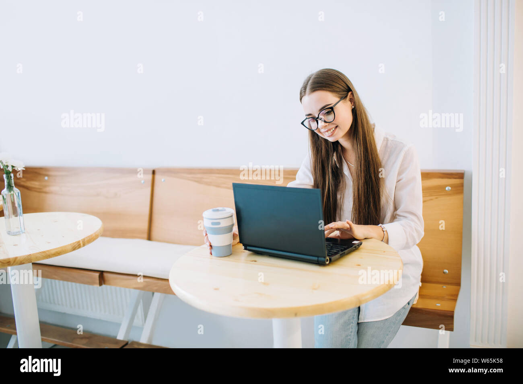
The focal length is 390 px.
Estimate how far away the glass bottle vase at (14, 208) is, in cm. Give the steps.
Endpoints: (8, 174), (15, 235)
Physical size ≈ 24.4 cm
Apparent size = √((15 − 8)² + (235 − 174)²) = 61 px
Distance = focal length × physical size ÷ apparent size = 390 × 24.4 ÷ 61 = 156.0 cm
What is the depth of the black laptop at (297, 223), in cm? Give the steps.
Endpoints: (238, 232), (361, 242)
Physical size ≈ 33.9 cm
Apparent size = √((361 − 238)² + (242 − 232)²) = 123 px
Distance = focal length × physical size ÷ apparent size = 390 × 33.9 ÷ 123 = 107.5 cm
